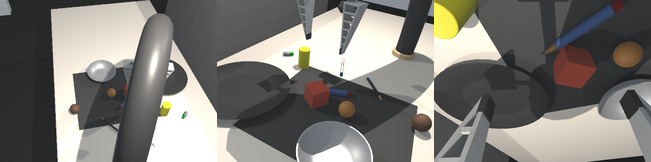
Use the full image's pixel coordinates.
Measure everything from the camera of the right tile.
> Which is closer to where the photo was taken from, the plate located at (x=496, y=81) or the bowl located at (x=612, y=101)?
That's the plate.
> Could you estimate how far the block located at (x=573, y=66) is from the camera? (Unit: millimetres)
Around 196 millimetres.
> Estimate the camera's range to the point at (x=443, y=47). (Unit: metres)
That's 0.217 metres.
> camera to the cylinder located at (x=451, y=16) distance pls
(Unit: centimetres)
I'd estimate 12.3 centimetres.
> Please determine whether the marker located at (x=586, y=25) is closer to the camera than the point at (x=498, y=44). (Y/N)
Y
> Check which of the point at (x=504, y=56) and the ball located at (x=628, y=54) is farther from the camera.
The point at (x=504, y=56), it's more distant.
